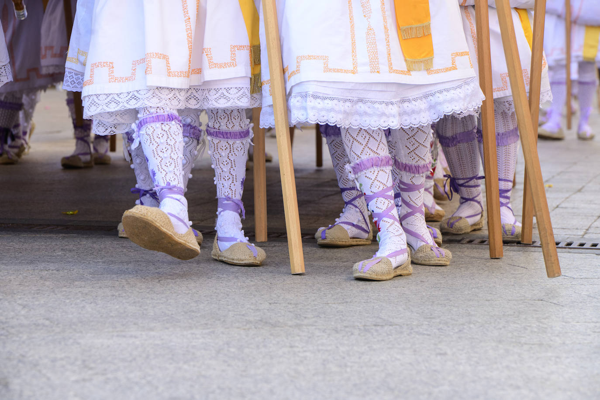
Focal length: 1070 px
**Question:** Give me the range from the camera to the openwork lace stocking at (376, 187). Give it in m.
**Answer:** Approximately 3.25m.

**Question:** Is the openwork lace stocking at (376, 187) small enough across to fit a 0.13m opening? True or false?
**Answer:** True.

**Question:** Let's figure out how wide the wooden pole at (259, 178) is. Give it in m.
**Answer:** Approximately 0.04m.

